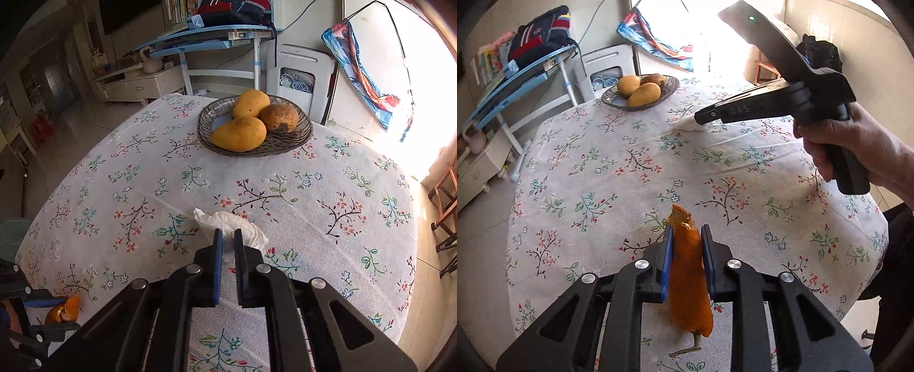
The range from the camera to the white appliance located at (300, 74) is 28.2 in.
Along the camera's viewing axis, the crumpled white tissue located at (229, 221) is 5.1 in out.
Measured from the camera, the dark woven bowl located at (286, 143) is 7.0 in away.
The distance between the lens and the blue desk located at (206, 43) is 23.0 in.
The distance from the camera to point (156, 195) comes out to 6.6 in.
The estimated depth of the low cabinet located at (137, 86) from the camera is 45.1 in.
